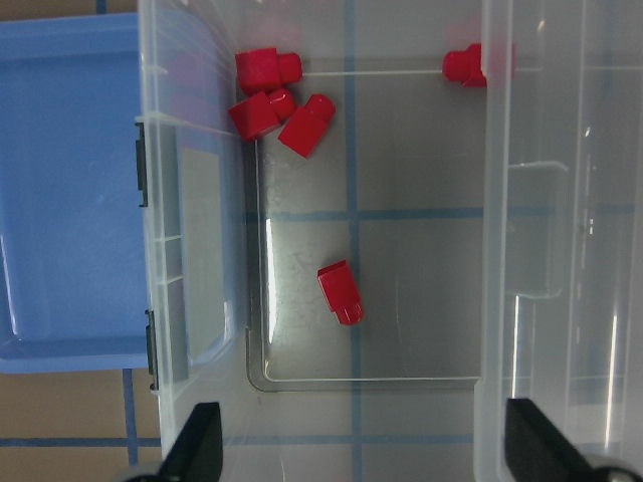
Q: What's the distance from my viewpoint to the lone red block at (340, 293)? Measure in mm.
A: Looks like 428 mm.
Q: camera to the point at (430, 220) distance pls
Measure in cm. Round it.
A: The depth is 46 cm.
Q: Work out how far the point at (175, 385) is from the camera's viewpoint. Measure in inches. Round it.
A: It's roughly 12 in from the lens.
